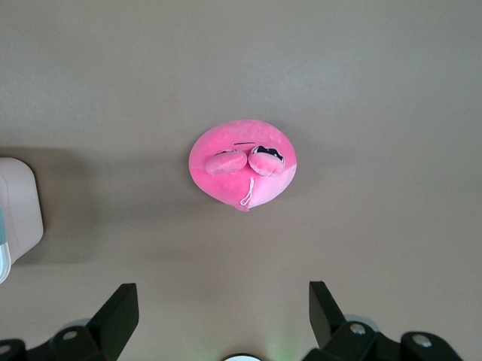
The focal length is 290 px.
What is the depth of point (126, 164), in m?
0.594
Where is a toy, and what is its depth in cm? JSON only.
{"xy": [242, 165], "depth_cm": 42.0}
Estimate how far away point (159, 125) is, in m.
0.577
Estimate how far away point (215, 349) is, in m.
0.699
